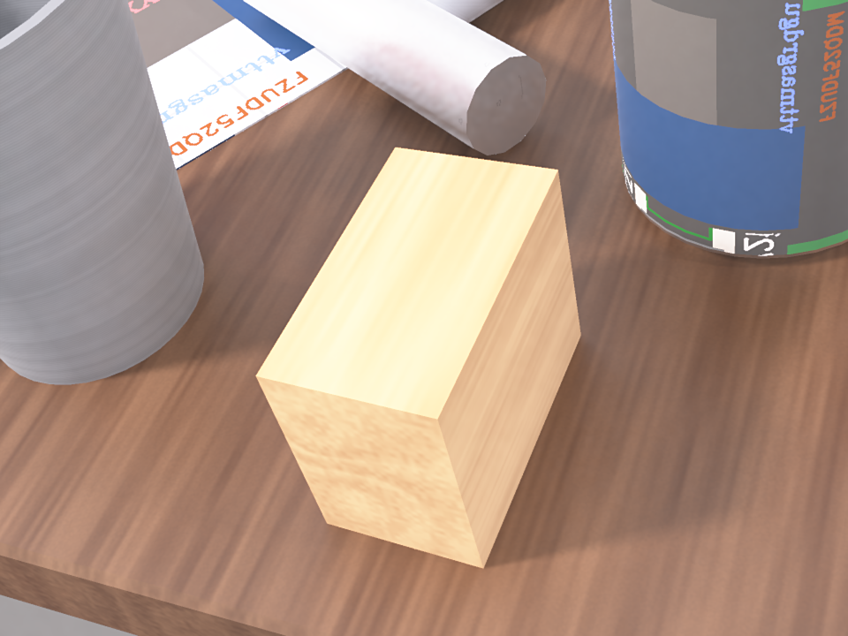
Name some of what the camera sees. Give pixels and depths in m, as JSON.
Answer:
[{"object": "block", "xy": [430, 352], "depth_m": 0.195}]

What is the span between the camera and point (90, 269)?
24.7cm

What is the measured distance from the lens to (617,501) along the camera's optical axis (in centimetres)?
22.6

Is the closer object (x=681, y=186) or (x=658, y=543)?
(x=658, y=543)

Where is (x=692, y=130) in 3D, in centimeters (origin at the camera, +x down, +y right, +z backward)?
(-3.8, 5.5, -23.5)

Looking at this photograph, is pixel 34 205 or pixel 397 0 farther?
pixel 397 0

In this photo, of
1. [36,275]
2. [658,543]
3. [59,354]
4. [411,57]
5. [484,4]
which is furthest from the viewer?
[484,4]

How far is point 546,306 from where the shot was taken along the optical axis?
22.8 centimetres

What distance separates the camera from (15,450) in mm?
265

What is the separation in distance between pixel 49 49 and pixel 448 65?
108 mm

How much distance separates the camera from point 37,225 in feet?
0.76

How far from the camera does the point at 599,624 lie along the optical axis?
210 millimetres

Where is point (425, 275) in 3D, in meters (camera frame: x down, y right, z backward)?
(-0.008, 0.000, -0.208)

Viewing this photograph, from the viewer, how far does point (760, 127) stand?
22.7 centimetres

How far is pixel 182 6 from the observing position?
37.6 centimetres

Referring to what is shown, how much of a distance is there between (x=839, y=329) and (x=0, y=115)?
0.17m

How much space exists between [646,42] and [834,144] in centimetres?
4.3

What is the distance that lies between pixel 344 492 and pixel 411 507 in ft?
0.05
